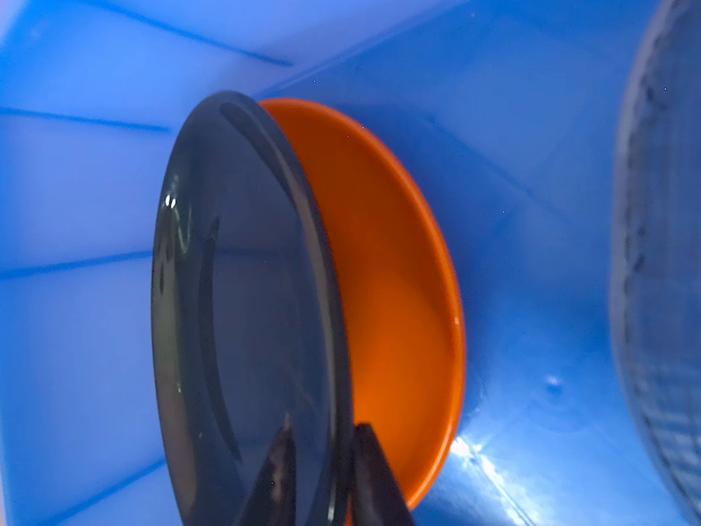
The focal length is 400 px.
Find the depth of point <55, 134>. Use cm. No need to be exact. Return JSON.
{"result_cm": 16}
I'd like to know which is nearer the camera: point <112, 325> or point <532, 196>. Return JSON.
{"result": "point <532, 196>"}
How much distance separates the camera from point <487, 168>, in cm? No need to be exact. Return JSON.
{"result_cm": 12}
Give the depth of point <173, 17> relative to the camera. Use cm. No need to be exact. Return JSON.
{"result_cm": 10}
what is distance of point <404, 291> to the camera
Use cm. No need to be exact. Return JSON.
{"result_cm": 13}
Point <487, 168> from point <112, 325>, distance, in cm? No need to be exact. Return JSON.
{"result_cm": 17}
